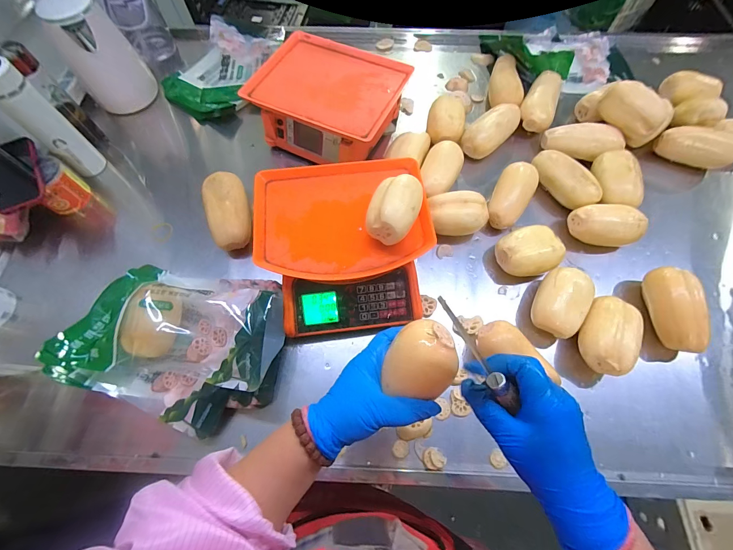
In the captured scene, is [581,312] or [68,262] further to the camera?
[68,262]

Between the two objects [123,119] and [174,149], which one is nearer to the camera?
[123,119]

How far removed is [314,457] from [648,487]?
0.505 meters

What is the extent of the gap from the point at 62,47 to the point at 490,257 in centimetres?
95.3

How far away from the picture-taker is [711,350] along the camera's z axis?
1.816ft

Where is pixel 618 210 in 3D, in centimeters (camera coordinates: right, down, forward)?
(46.4, -11.9, 58.8)

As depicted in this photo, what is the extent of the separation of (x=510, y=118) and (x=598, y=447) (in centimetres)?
64.2

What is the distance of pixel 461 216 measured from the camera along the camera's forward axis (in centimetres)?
58.6

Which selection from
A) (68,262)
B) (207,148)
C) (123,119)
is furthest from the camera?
(207,148)

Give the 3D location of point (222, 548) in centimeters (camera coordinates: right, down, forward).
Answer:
(-11.8, 22.4, 26.1)

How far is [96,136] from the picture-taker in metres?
0.759

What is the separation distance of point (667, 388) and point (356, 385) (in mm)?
554

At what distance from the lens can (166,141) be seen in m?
0.914

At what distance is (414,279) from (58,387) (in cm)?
79.0

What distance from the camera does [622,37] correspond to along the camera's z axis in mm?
885

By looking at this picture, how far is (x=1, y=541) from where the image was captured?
1.900ft

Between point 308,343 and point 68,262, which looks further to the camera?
point 68,262

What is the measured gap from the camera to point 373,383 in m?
0.329

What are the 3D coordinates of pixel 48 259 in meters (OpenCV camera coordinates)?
(-0.686, -0.032, 0.685)

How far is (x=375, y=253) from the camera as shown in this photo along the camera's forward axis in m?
0.503

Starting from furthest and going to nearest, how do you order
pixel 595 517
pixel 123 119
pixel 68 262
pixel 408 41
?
pixel 408 41, pixel 123 119, pixel 68 262, pixel 595 517

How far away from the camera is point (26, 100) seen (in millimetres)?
569

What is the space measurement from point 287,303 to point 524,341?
376 mm
